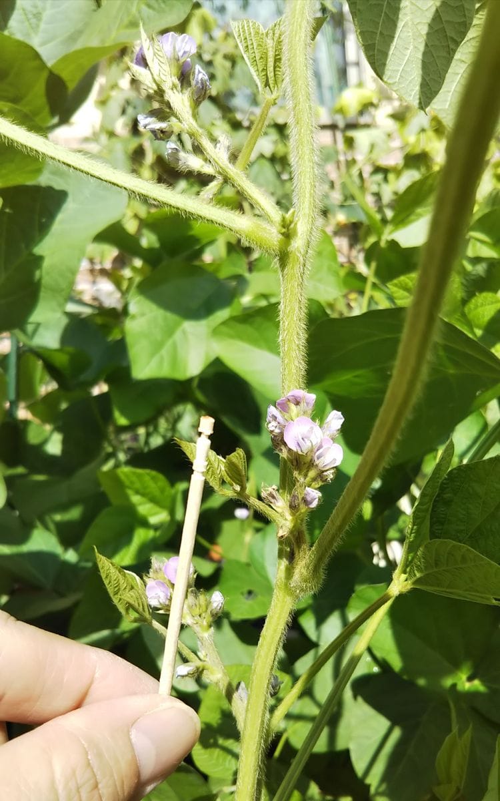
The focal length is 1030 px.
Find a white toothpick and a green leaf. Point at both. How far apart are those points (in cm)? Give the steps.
White toothpick: pixel (185, 554), depth ≈ 18.9 cm
Green leaf: pixel (427, 500), depth ≈ 20.0 cm
Gap in the image plane ≈ 4.7 cm
Depth gap = 20.0 − 18.9 = 1.1 cm
Straight-line distance = √(gap in the image plane² + depth gap²) = √(4.7² + 1.1²) = 4.8 cm
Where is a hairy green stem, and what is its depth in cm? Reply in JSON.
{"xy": [325, 659], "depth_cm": 20.0}
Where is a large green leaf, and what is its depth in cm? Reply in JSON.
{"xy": [175, 321], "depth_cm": 30.4}
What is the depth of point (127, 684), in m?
0.258
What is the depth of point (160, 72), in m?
0.207
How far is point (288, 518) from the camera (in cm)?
18.9
